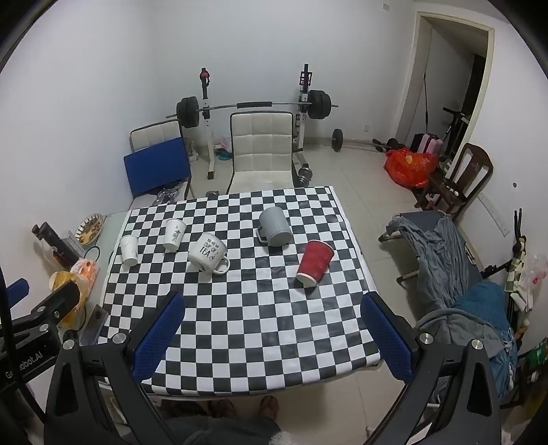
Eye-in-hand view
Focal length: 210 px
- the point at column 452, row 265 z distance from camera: 1198 millimetres
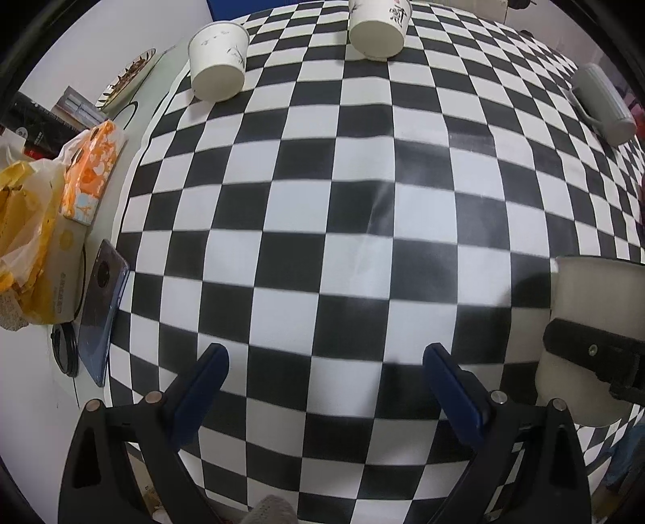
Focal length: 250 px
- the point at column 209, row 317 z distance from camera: 169 millimetres
